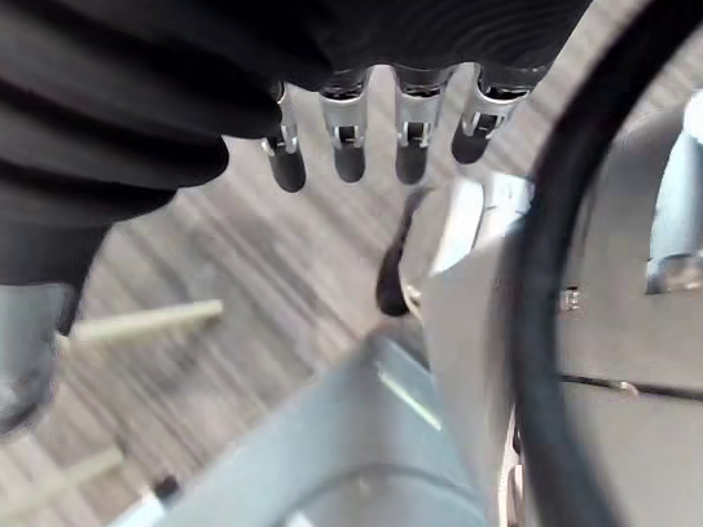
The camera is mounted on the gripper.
| range to the surface at column 3, row 135 (cm) | 5 |
| range to the surface at column 104, row 378 (cm) | 76 |
| range to the surface at column 571, row 484 (cm) | 9 |
